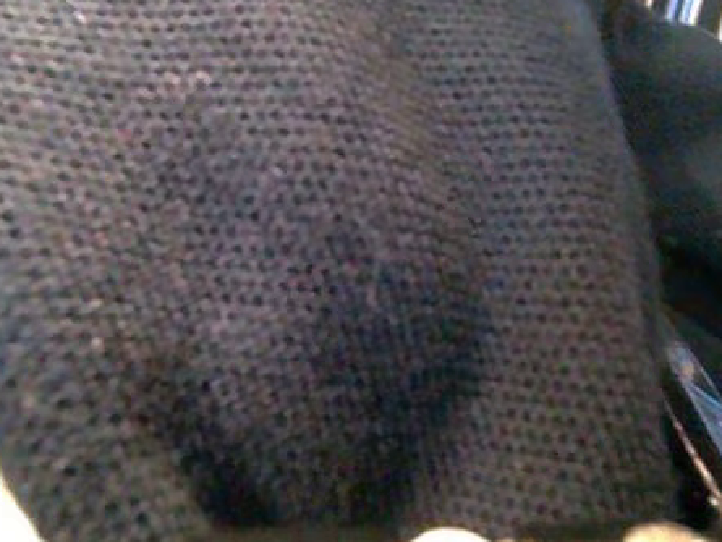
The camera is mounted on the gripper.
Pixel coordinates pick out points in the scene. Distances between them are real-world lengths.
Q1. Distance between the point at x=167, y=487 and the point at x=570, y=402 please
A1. 1.5 inches

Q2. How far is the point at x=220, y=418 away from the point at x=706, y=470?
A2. Estimated: 2.0 inches.

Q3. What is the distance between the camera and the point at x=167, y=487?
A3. It's roughly 2.5 inches from the lens.

